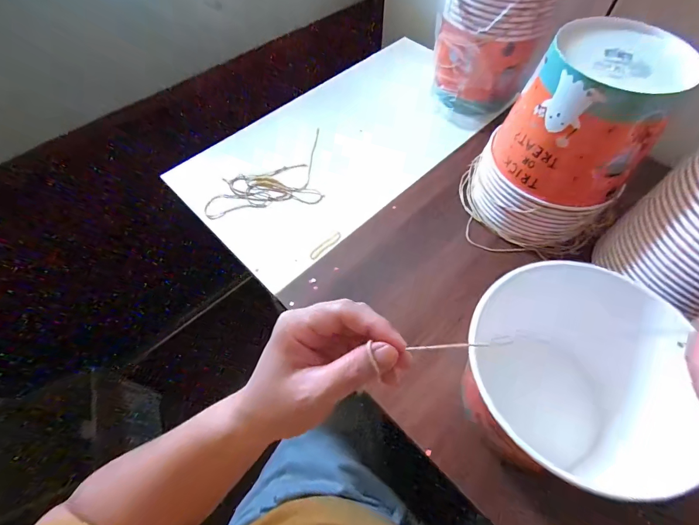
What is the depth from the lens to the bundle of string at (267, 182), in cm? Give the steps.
Edges: (203, 211), (315, 151)
True size parallel to the image plane ≈ 19.3 cm
Apparent size = √((315 − 203)² + (211 − 151)²) = 127 px
Focal length ≈ 340 px
Depth = focal length × true size ÷ apparent size = 340 × 19.3 ÷ 127 = 51.7 cm
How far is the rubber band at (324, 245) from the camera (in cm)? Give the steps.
Edges: (310, 258), (341, 234)
True size parallel to the image plane ≈ 5.2 cm
Apparent size = √((341 − 310)² + (258 − 234)²) = 39 px
Depth = focal length × true size ÷ apparent size = 340 × 5.2 ÷ 39 = 45.3 cm
